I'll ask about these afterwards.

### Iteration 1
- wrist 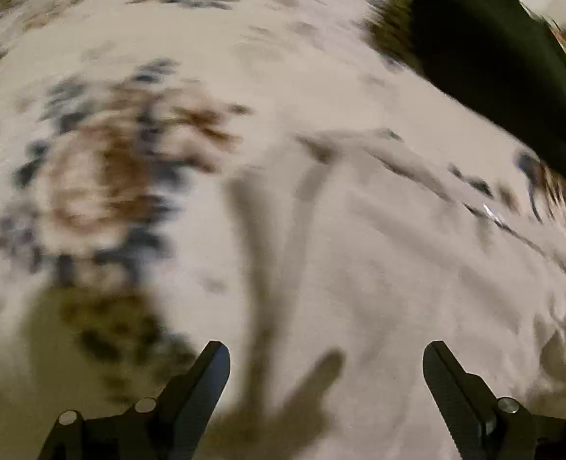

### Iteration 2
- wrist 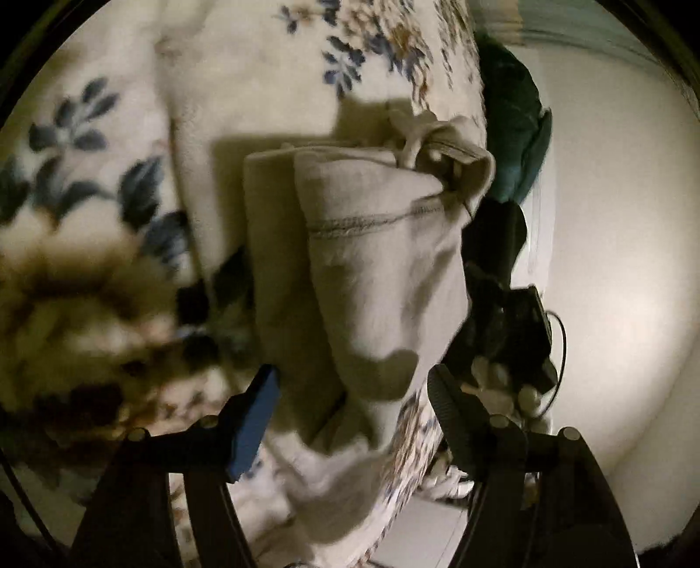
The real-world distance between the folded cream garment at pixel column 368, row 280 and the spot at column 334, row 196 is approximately 3.8 centimeters.
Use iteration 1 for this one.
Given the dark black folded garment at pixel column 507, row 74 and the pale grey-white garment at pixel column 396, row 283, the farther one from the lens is the dark black folded garment.
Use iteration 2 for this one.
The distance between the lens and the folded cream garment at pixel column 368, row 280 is 11.6 centimeters.
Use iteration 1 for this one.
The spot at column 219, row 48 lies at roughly 20.0 centimeters from the camera.
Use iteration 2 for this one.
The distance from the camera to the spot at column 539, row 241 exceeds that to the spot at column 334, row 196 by 129.1 centimeters.
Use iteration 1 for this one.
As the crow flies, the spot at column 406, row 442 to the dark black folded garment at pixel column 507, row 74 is 32.2 centimeters.
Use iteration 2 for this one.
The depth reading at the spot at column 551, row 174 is 117.4 centimeters.
